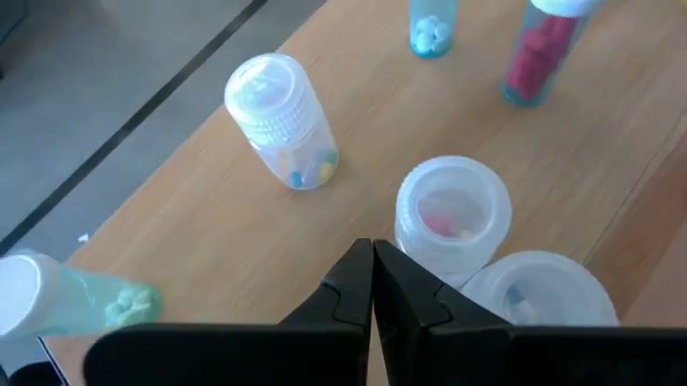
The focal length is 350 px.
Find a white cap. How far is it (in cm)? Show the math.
Location: (271, 98)
Edges: (246, 62), (300, 137)
Size in the image = sqrt((300 - 246)^2 + (137 - 62)^2) = 92 px
Physical size ≈ 3.4 cm
Depth = focal length * physical size / size in the image = 350 * 3.4 / 92 = 12.9 cm
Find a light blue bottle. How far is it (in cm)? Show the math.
Location: (430, 36)
Edges: (409, 29), (453, 29)
Size in the image = 453 - 409 = 44 px
Physical size ≈ 2.2 cm
Depth = focal length * physical size / size in the image = 350 * 2.2 / 44 = 17.5 cm
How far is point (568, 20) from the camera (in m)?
0.127
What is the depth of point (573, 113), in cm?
16.1
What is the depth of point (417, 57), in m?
0.189
